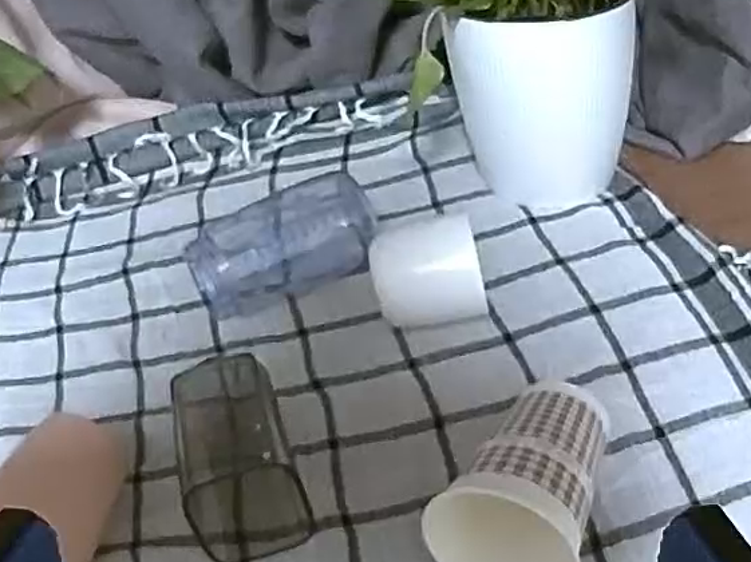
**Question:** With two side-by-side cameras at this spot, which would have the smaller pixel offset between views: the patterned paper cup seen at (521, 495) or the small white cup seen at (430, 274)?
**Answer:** The small white cup

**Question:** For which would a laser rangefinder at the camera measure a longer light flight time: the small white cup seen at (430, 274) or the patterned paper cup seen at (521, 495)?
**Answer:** The small white cup

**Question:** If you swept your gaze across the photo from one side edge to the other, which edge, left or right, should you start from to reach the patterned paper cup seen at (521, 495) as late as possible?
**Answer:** Left

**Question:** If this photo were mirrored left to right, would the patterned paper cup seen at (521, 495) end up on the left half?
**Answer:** Yes

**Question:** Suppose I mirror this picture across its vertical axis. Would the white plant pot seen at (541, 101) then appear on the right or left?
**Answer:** Left

